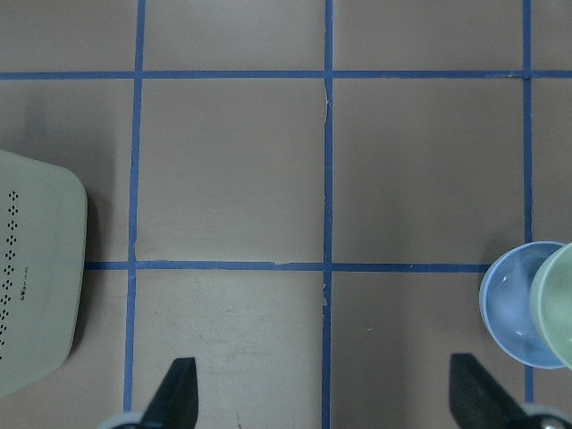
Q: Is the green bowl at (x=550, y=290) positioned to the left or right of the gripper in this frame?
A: Right
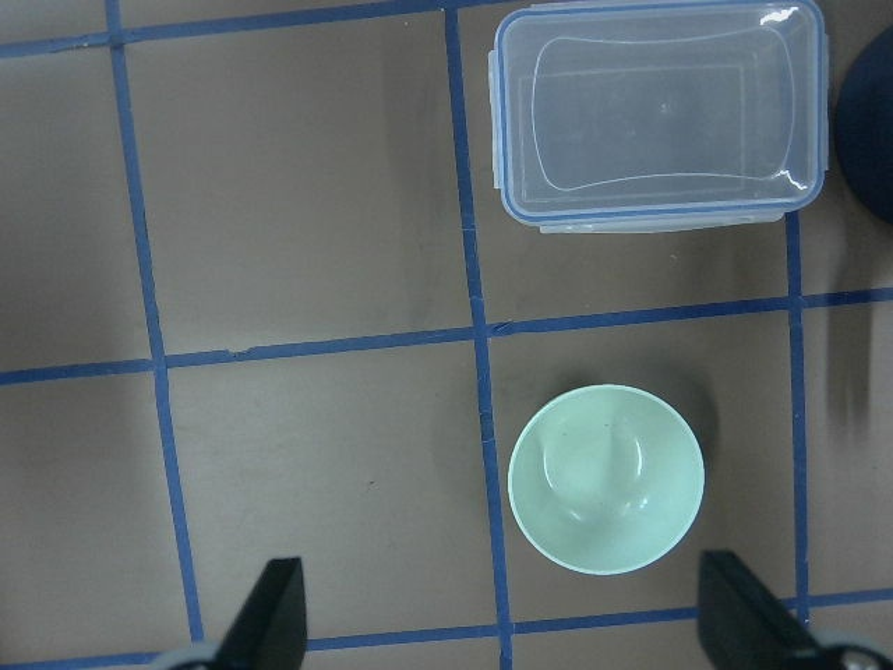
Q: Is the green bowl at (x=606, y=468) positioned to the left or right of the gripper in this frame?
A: Right
